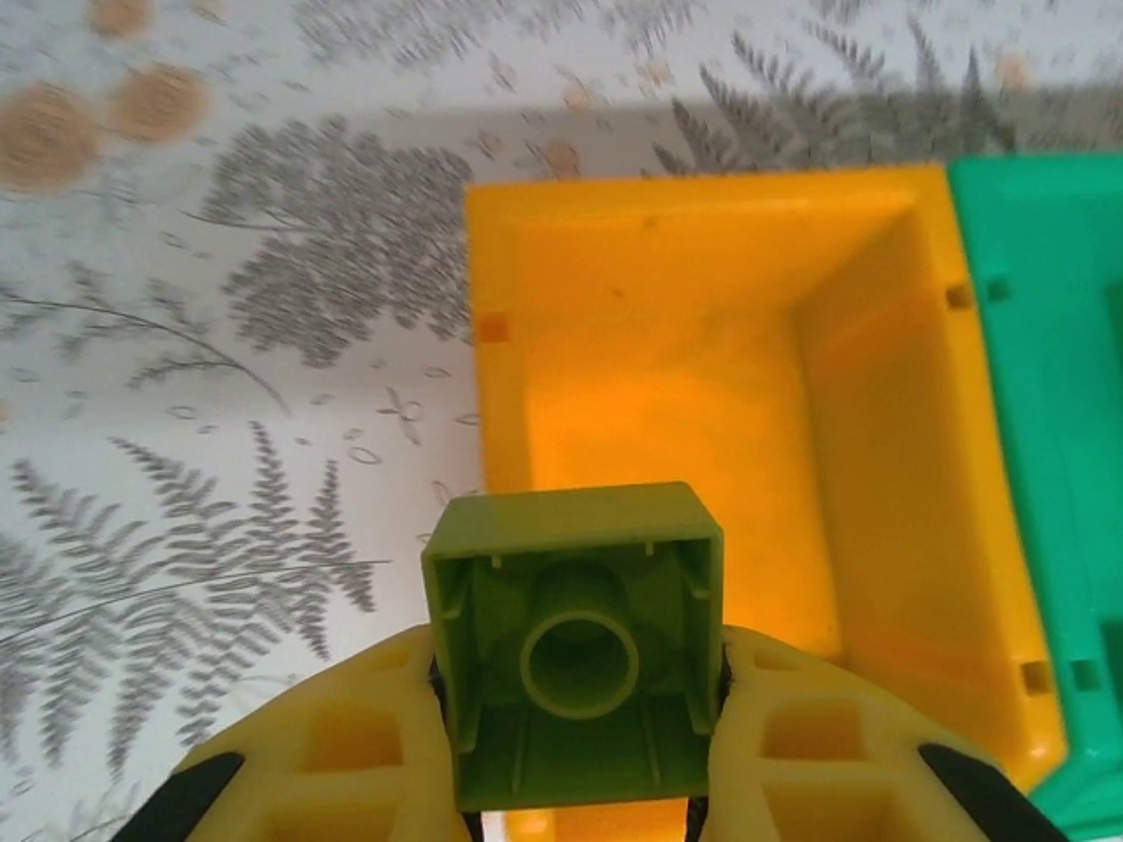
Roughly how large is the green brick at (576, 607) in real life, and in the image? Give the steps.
Real size ~ 3.7 cm
Endpoints: (568, 491), (591, 802)
Apparent size = sqrt((591 - 568)**2 + (802 - 491)**2) = 312 px
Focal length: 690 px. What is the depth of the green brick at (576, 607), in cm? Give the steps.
Distance = focal length * real size / apparent size = 690 * 3.7 / 312 = 8.2 cm
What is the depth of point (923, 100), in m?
0.262
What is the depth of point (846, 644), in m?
0.219
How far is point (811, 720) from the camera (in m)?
0.070
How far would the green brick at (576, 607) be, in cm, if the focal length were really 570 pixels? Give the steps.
Distance = focal length * real size / apparent size = 570 * 3.7 / 312 = 6.8 cm
